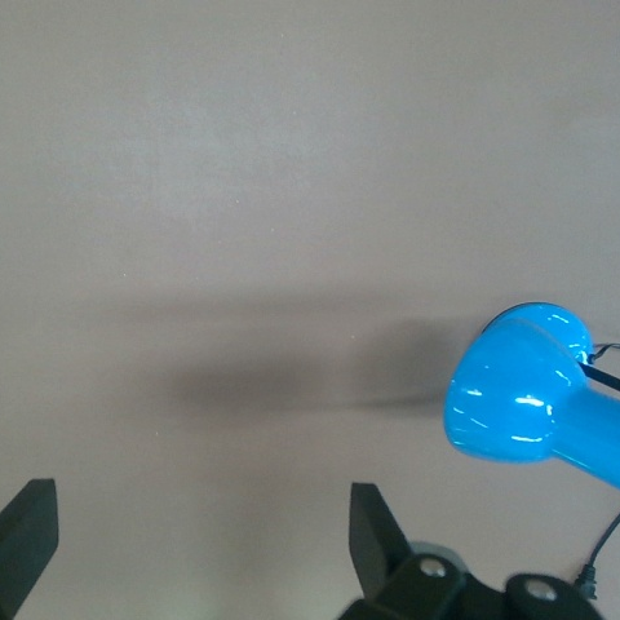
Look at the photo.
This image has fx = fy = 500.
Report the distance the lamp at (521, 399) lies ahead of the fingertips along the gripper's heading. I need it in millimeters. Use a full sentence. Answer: In the gripper's forward direction, the gap from the tips to the lamp at (521, 399) measures 176 millimeters.
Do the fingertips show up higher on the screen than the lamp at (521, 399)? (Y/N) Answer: N.
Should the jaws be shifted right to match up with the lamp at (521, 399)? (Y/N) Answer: Y.
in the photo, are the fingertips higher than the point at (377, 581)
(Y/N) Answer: Y.
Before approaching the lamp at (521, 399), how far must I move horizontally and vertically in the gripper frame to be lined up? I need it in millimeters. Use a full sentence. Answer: The alignment correction needed for the lamp at (521, 399) in gripper coordinates is 205 millimeters right and 22 millimeters down.
